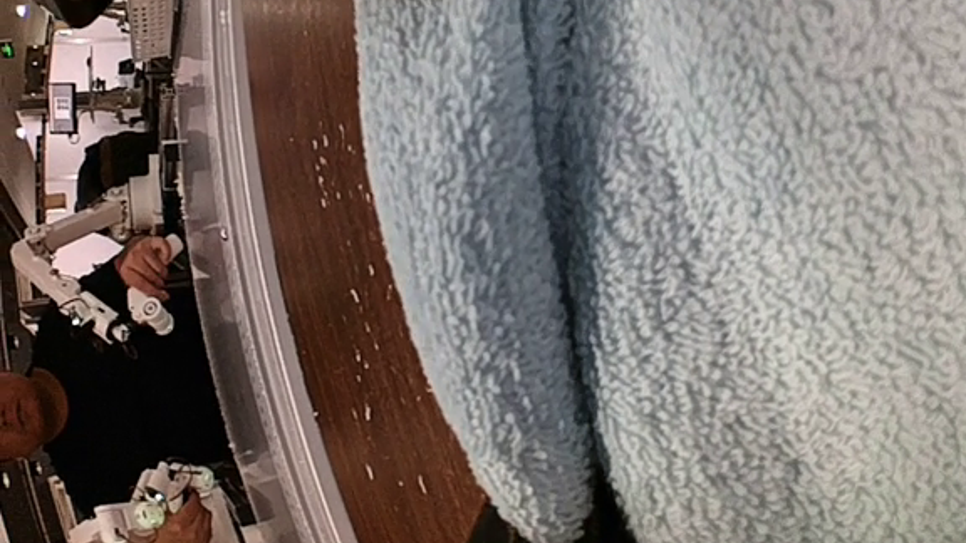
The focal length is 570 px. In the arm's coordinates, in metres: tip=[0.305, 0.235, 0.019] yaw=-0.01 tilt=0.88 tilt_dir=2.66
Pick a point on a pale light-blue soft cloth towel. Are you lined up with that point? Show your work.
Pale light-blue soft cloth towel: pixel (721, 126)
Spot straight below the gripper: (554, 493)
Offset right in the picture ≈ 0.033 m
Offset up in the picture ≈ 0.063 m
Picture right, in the arm's axes = (cos(yaw), sin(yaw)) = (cos(-0.01), sin(-0.01)) = (1.000, -0.010)
Picture up, in the arm's axes = (-sin(yaw), cos(yaw)) = (0.010, 1.000)
Move = offset right · picture right + offset up · picture up = 0.033 · (1.000, -0.010) + 0.063 · (0.010, 1.000) = (0.034, 0.063) m
Target = tip + move = (0.305, 0.235) + (0.034, 0.063) = (0.339, 0.298) m
Distance to move = √(0.034² + 0.063²) = 0.072 m
Lined up (within 0.02 m)? 0.072 ≥ 0.02, so no
